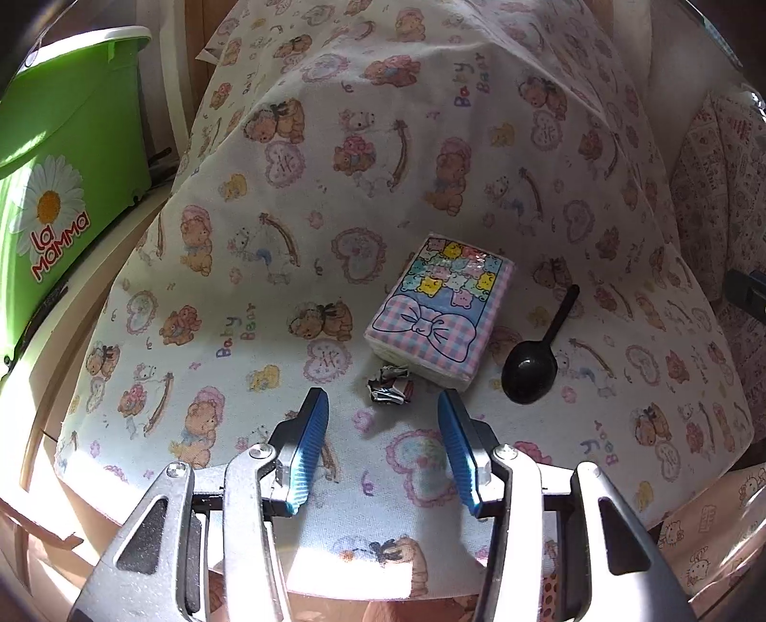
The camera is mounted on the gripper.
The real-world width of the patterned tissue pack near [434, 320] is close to 5.0 centimetres.
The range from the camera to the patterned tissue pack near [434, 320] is 12.8 centimetres.
